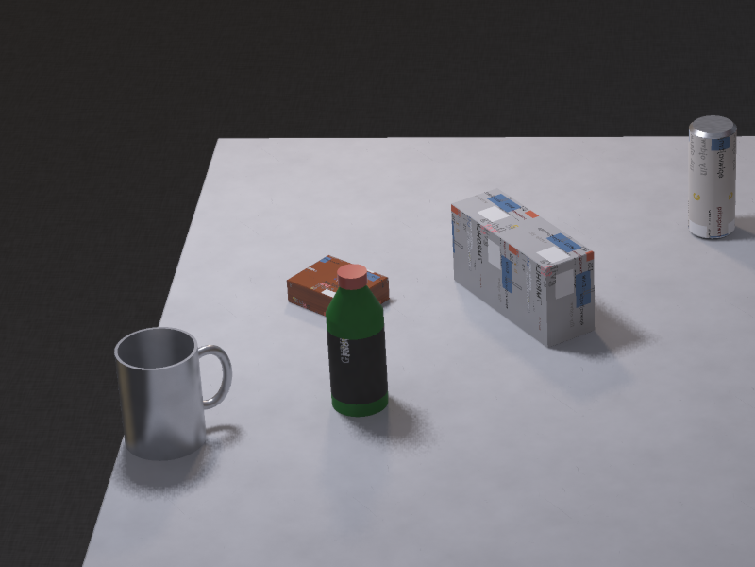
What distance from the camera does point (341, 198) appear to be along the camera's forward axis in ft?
10.279

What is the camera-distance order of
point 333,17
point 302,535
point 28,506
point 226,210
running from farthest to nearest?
point 333,17
point 28,506
point 226,210
point 302,535

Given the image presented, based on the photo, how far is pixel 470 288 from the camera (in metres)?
2.923

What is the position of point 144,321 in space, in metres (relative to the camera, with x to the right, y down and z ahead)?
(-0.378, 0.062, 4.313)

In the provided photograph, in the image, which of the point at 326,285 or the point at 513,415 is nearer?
the point at 513,415

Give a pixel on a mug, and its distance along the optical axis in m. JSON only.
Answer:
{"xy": [165, 391], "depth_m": 2.624}

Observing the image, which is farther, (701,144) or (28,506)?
(28,506)

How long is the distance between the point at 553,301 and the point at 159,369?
443 millimetres

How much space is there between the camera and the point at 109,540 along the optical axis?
2548 millimetres

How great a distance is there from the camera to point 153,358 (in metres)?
2.696

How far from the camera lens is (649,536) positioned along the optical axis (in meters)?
2.508

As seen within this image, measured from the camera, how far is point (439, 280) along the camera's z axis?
2.953 meters

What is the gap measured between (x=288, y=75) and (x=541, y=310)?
2367 mm

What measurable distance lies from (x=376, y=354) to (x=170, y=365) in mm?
210

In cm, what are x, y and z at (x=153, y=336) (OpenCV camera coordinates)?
(-22.7, 5.4, 268.4)

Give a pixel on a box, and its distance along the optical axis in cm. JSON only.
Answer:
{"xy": [524, 266], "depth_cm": 280.5}

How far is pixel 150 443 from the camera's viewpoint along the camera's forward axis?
265.5 cm

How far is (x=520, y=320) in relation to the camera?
2847mm

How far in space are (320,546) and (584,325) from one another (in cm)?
46.2
